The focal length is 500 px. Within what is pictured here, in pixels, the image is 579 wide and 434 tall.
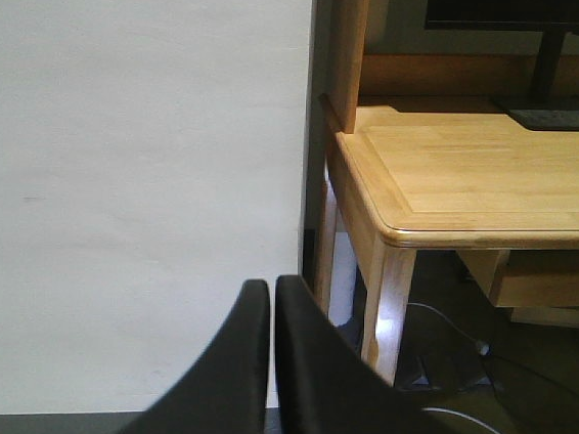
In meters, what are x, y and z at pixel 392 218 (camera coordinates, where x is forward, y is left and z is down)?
(0.579, -0.116, 0.001)

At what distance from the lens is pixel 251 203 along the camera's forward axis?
854mm

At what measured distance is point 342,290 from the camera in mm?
1301

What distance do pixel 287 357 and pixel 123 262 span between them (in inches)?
33.55

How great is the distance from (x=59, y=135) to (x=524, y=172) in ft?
2.22

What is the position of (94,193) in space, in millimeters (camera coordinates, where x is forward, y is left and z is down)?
(823, 319, -38)

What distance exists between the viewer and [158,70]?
2.398 ft

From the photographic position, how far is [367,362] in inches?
27.43

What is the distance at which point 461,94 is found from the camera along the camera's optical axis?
39.79 inches

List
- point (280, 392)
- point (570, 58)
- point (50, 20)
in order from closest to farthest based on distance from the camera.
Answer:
point (280, 392), point (50, 20), point (570, 58)

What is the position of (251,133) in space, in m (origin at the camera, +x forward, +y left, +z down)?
(0.792, 0.060, -0.132)

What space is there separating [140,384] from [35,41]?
67.5cm

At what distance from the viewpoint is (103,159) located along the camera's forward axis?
2.604 ft

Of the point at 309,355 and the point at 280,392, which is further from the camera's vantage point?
the point at 280,392

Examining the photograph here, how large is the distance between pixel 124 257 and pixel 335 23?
541 mm

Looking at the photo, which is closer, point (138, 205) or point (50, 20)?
point (50, 20)

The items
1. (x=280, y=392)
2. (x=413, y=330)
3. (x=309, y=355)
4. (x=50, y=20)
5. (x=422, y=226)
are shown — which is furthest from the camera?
(x=413, y=330)

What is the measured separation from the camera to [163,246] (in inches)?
34.71

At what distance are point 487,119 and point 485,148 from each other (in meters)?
0.15

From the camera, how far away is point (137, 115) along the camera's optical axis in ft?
2.50

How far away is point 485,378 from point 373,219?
0.96m

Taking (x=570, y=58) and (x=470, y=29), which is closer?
(x=470, y=29)

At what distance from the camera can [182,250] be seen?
0.89m
